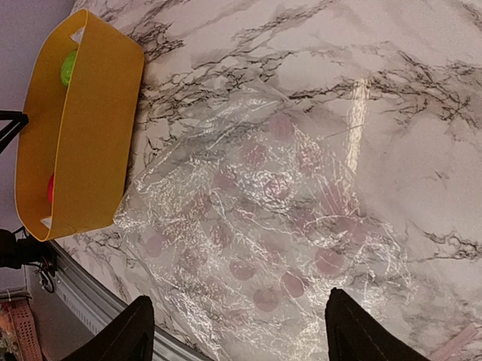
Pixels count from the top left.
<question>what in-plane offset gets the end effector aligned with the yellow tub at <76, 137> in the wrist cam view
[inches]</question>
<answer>Left 6.9 in and up 0.8 in.</answer>
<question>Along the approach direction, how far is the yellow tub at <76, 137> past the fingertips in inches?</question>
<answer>Approx. 7.2 in.</answer>
